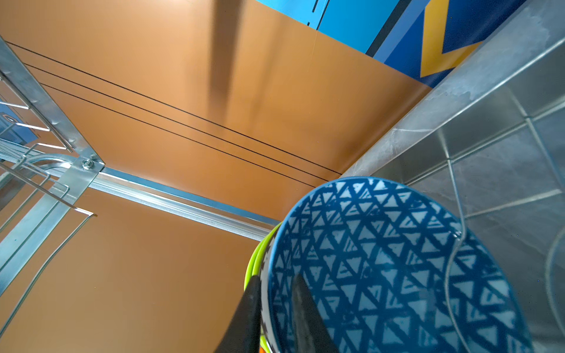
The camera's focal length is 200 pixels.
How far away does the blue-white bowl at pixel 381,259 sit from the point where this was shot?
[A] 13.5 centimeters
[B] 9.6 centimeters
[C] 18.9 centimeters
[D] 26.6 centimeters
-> [A]
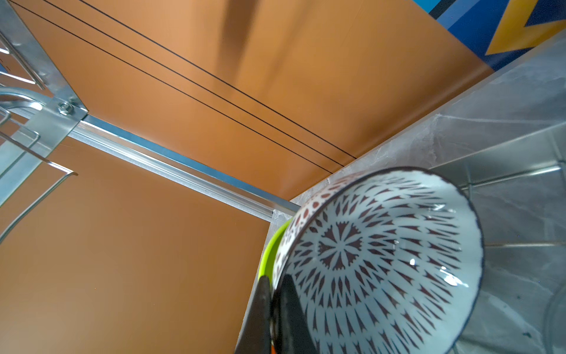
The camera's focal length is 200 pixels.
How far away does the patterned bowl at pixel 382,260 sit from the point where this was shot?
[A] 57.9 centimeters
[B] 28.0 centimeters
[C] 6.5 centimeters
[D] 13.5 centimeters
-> [D]
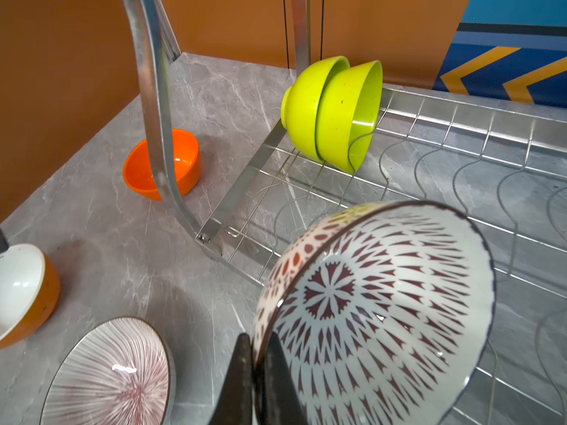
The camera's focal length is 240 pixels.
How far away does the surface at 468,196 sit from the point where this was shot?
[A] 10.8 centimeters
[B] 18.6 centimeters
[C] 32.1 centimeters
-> [C]
